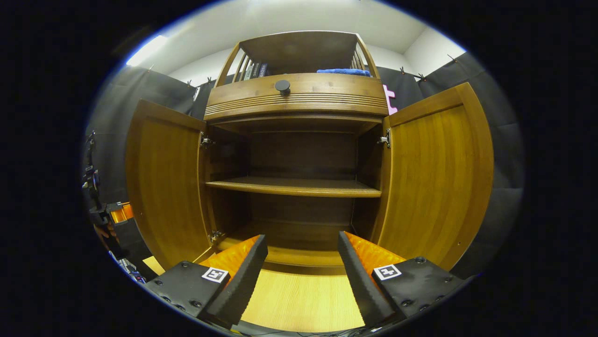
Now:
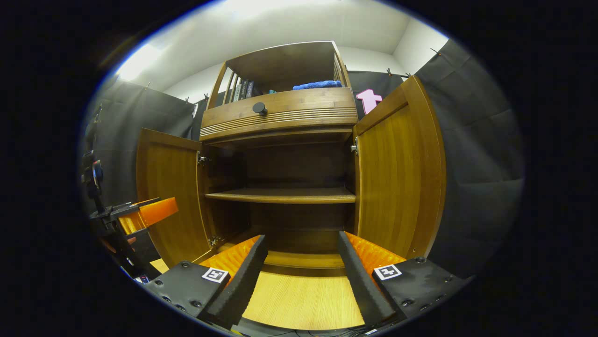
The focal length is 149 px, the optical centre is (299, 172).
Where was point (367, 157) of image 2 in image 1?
[403, 150]
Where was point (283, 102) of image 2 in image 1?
[308, 83]
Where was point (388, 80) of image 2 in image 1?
[402, 78]
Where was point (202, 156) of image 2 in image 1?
[206, 138]
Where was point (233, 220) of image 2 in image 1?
[234, 212]
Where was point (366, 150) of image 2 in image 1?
[402, 143]
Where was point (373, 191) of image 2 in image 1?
[408, 186]
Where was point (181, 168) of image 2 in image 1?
[180, 151]
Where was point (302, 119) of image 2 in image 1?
[330, 103]
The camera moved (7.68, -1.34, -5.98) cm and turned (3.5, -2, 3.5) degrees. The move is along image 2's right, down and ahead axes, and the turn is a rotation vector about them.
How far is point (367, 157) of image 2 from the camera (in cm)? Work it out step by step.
In image 1: (403, 150)
Lens distortion: too large to triangulate
Depth by eye ~ 33.5 cm
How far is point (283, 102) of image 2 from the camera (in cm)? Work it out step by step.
In image 1: (308, 83)
Lens distortion: too large to triangulate
Depth by eye ~ 44.4 cm
